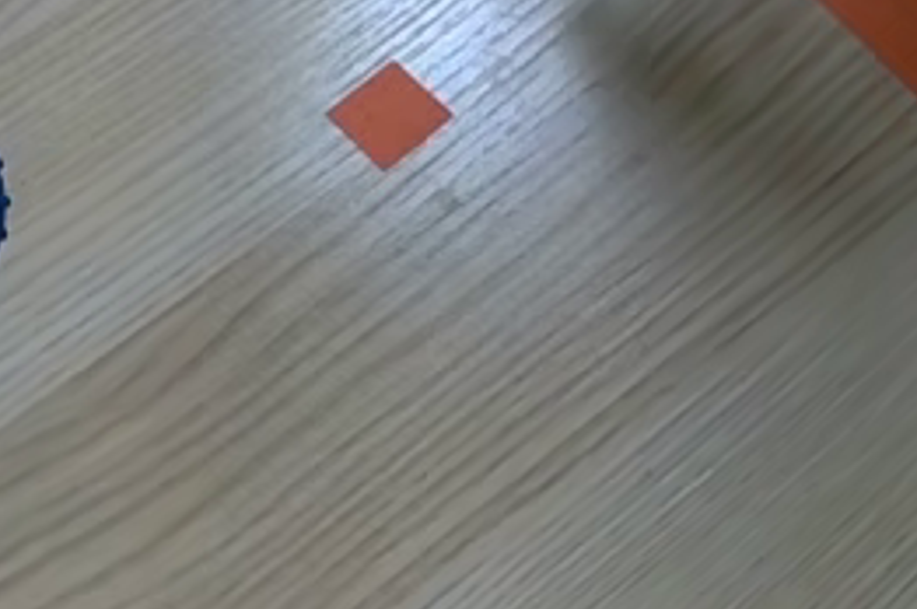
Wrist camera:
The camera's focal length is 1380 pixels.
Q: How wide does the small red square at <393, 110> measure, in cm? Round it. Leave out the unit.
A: 2
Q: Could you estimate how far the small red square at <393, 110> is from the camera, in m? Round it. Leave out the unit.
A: 0.31
